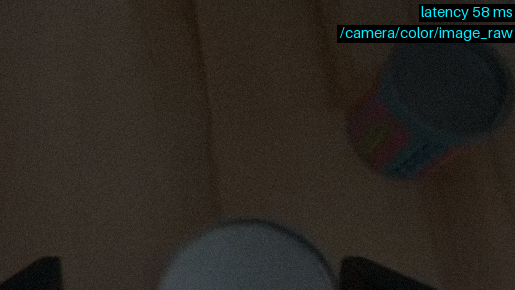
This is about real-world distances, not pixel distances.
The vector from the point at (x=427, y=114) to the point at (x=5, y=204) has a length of 221 millimeters.
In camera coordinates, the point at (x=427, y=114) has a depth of 297 millimeters.
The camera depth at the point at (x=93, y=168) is 301 millimeters.
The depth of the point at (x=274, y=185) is 320 millimeters.
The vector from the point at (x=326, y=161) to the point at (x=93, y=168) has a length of 131 millimeters.
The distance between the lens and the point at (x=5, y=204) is 283 millimeters.
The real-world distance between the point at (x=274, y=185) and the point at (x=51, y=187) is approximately 124 millimeters.
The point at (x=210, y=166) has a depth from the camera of 317 millimeters.
